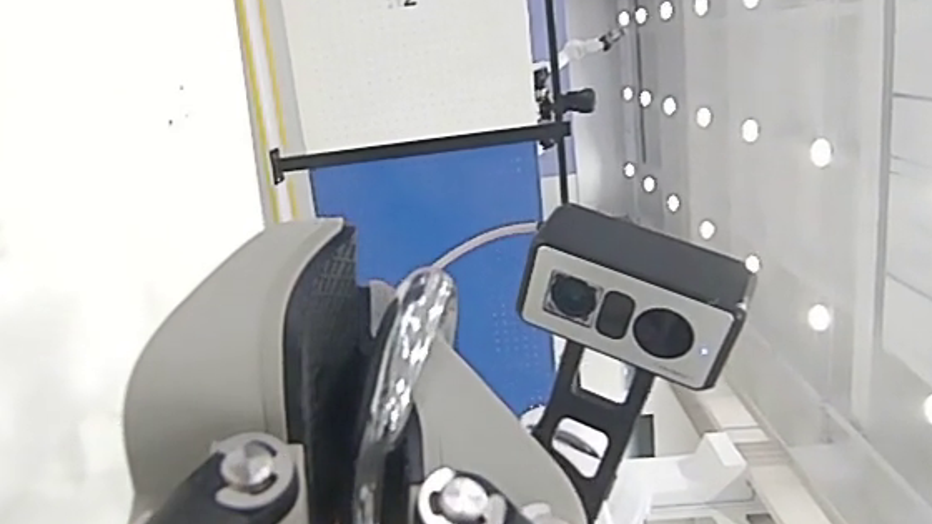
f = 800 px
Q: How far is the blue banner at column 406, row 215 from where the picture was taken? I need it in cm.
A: 316.8
